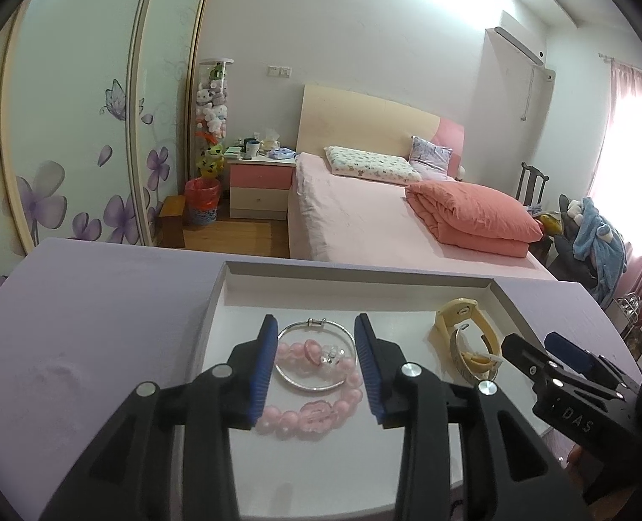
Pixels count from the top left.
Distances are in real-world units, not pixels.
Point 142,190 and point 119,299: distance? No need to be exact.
About 128 cm.
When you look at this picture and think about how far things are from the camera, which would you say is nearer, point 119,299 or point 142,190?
Point 119,299.
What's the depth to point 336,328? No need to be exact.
About 23 cm.
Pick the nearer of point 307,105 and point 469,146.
Point 307,105.
